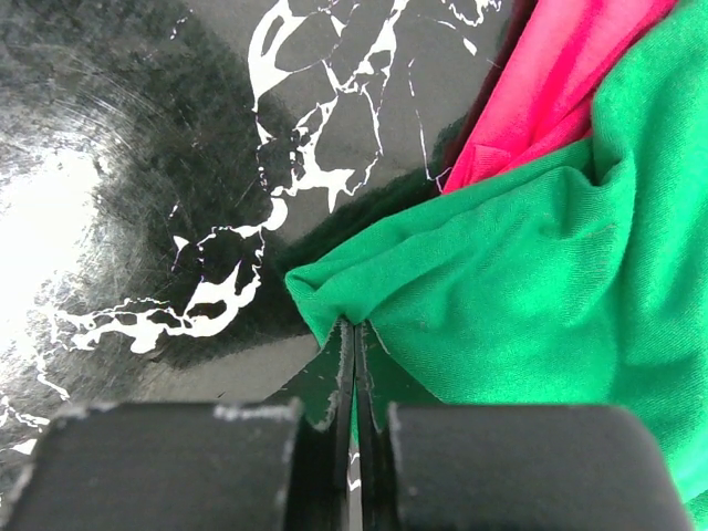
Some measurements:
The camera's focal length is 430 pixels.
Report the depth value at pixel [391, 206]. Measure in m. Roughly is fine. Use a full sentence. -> The estimated depth of pixel [391, 206] from the camera is 0.15 meters.
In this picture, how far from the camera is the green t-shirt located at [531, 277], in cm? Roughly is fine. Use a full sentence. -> The camera is separated from the green t-shirt located at [531, 277] by 15 centimeters.
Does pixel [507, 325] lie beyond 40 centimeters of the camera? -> no
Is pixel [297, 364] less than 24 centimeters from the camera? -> yes
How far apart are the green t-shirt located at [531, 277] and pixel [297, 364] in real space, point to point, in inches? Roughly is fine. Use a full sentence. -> The estimated distance from pixel [297, 364] to the green t-shirt located at [531, 277] is 3 inches.
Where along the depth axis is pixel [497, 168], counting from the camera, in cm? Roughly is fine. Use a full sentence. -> Seen from the camera, pixel [497, 168] lies at a depth of 15 centimeters.
